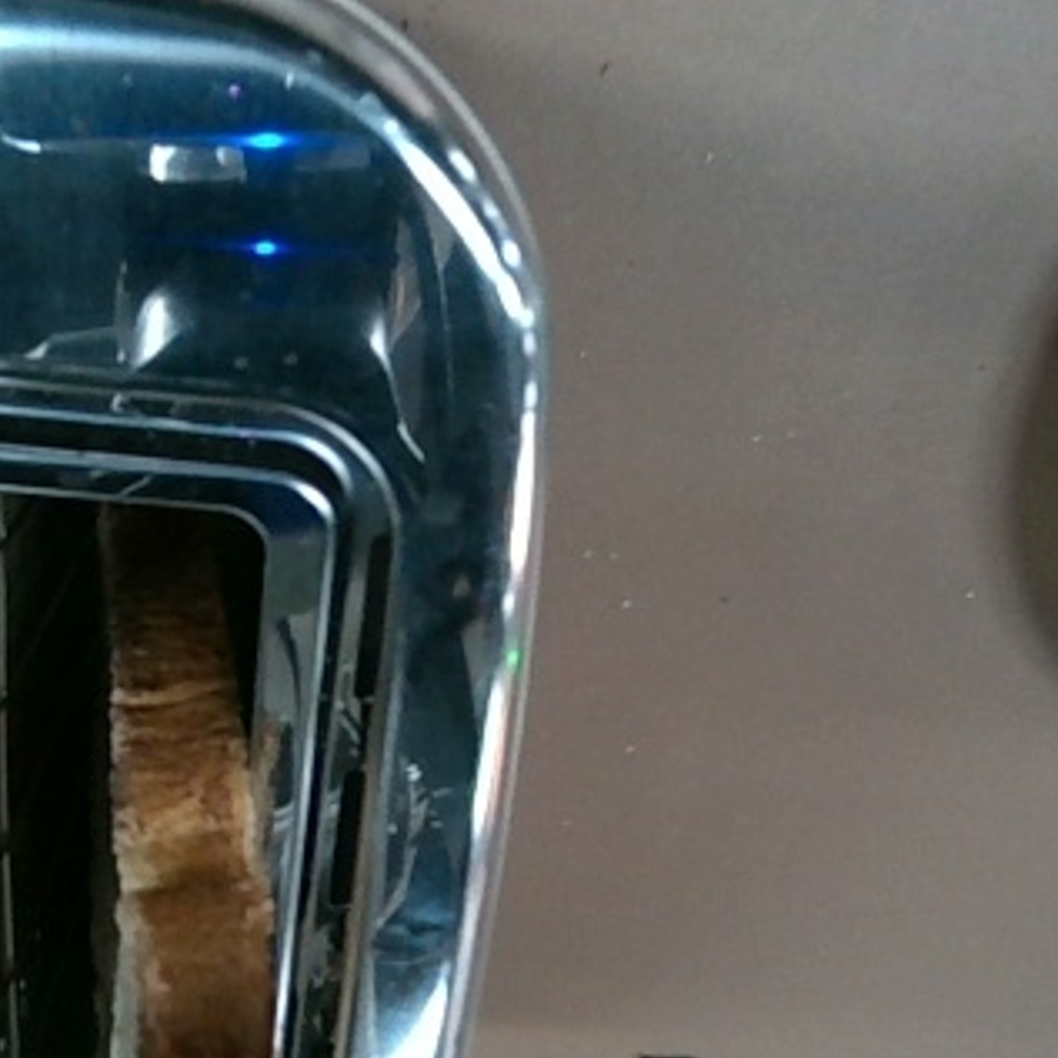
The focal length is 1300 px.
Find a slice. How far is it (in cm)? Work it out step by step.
Position in the image: (191, 1049)
Edge pixels: (116, 954), (273, 955)
Span in pixels = sqrt((273 - 116)**2 + (955 - 954)**2) = 157 px
Physical span ~ 1.6 cm
Depth = focal length * physical span / span in pixels = 1300 * 1.6 / 157 = 13.2 cm
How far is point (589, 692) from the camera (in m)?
0.357
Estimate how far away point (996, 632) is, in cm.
35.1
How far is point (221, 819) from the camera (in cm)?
14.4
